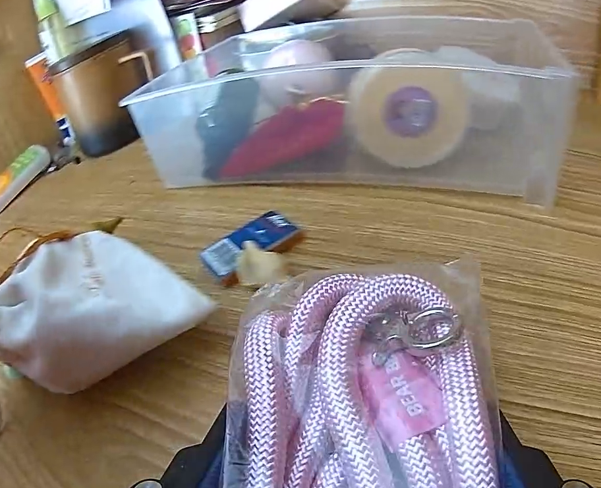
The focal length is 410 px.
Q: Give me the depth of the surface at (x=116, y=305).
[1] 401 millimetres [2] 140 millimetres [3] 82 millimetres [4] 237 millimetres
A: 2
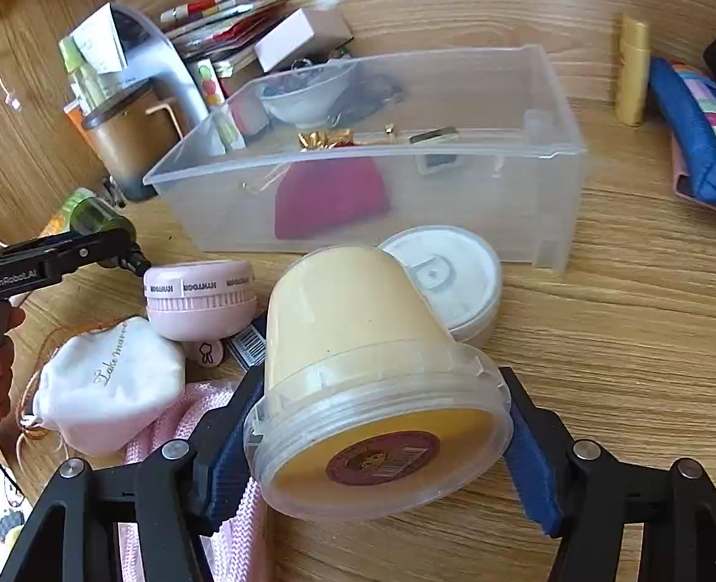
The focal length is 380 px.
Q: Give me the depth of the surface at (x=278, y=83).
[1] 482 millimetres [2] 194 millimetres [3] 306 millimetres
A: 3
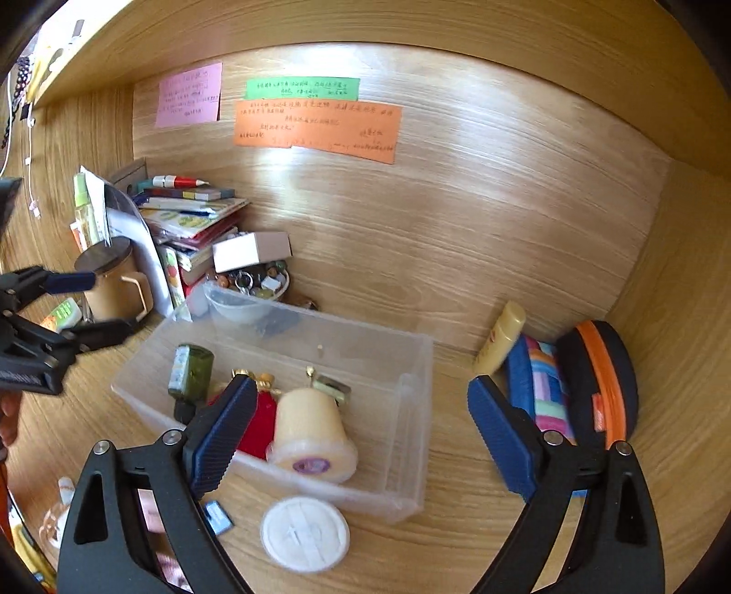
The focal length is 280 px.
Q: Give me the depth of the surface at (x=164, y=398).
[1] 227 millimetres [2] 124 millimetres
A: 1
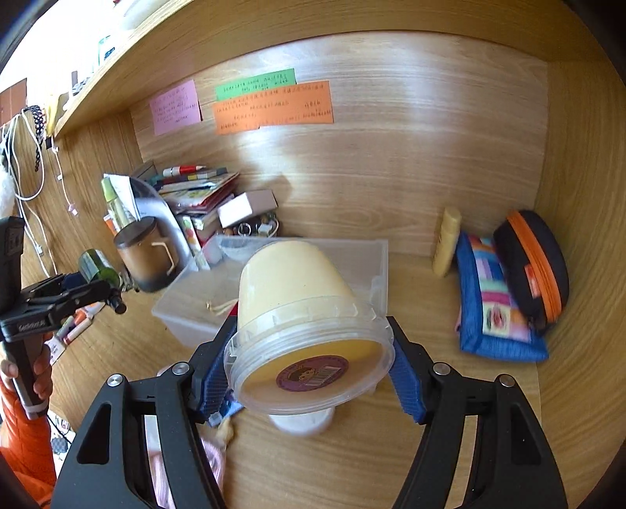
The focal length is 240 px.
Q: Give me the depth of the surface at (x=376, y=249).
[1] 294 millimetres [2] 138 millimetres
A: 1
